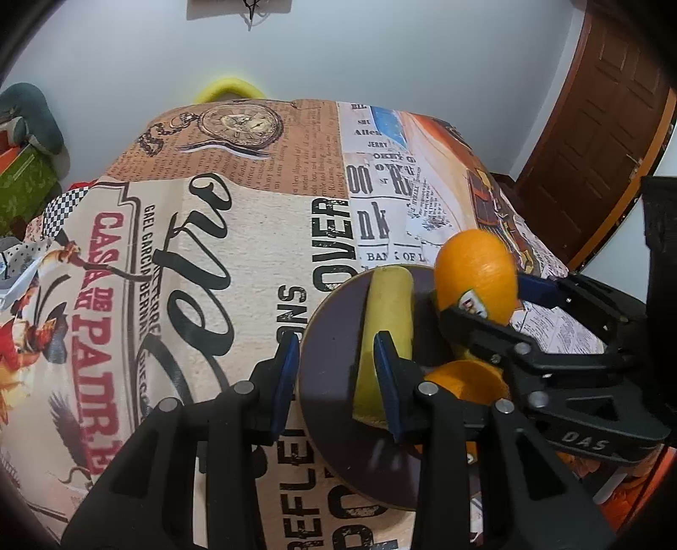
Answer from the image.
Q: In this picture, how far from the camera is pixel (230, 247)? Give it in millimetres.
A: 216 millimetres
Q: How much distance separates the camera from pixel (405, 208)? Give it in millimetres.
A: 295 millimetres
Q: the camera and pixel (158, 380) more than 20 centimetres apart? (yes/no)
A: no
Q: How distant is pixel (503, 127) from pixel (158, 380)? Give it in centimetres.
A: 207.2 centimetres
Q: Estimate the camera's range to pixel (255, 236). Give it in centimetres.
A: 23.1 centimetres
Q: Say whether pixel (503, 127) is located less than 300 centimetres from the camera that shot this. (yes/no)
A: yes
